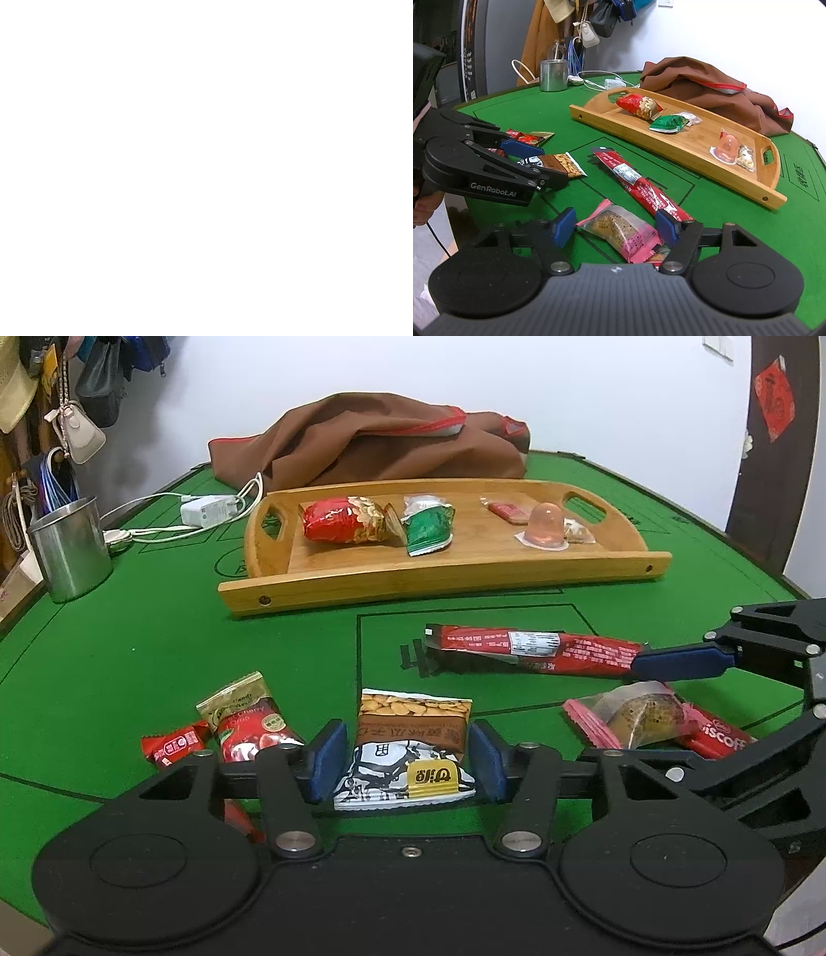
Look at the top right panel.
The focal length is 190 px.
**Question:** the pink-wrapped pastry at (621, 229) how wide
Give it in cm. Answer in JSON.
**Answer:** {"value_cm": 3}

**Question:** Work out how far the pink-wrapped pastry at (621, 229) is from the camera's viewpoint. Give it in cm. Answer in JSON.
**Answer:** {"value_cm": 14}

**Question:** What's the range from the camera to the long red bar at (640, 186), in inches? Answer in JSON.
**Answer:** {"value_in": 8}

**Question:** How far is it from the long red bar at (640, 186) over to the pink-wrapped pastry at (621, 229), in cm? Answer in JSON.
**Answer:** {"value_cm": 7}

